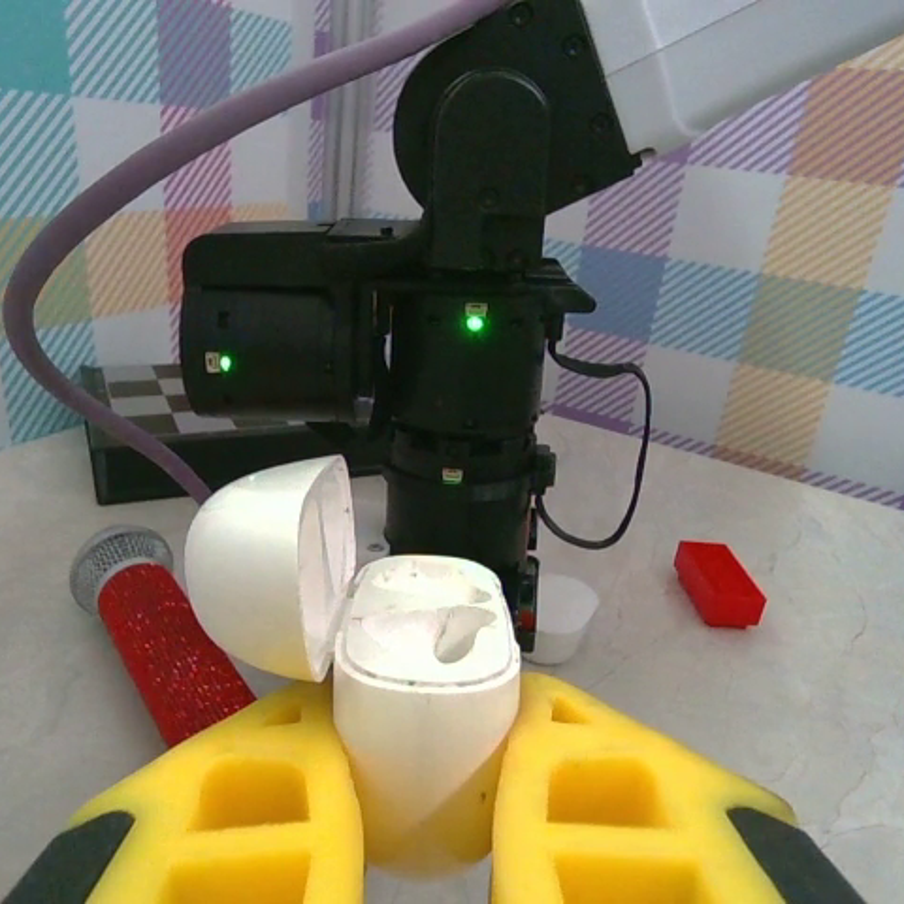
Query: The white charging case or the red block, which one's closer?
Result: The white charging case
